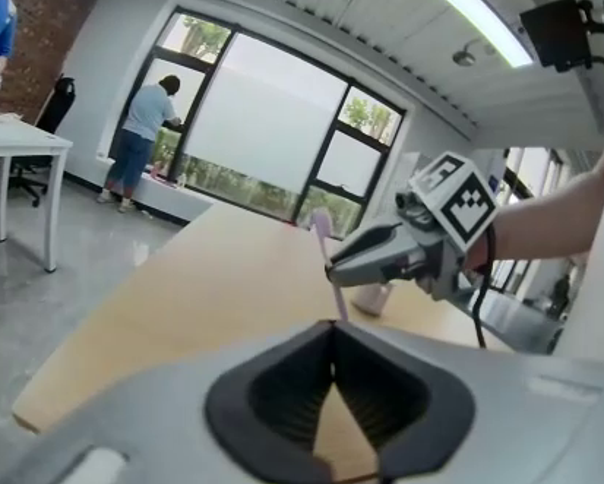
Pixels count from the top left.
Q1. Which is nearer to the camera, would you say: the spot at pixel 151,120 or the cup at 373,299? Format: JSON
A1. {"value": "cup at 373,299"}

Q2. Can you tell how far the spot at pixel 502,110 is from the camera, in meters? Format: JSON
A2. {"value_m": 1.81}

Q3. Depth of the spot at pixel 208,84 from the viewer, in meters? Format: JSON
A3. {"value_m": 2.12}

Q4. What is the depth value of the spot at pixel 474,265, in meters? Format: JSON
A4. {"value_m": 0.22}

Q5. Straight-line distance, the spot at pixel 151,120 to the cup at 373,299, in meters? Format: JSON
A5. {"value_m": 2.47}

